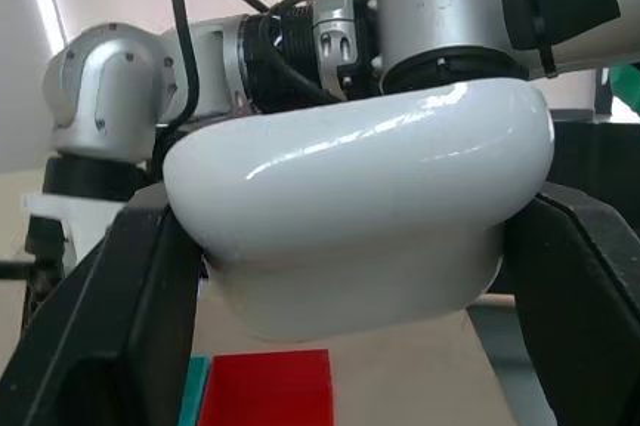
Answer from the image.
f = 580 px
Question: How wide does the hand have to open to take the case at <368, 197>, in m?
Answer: 0.047

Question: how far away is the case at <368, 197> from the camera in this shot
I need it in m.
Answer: 0.076

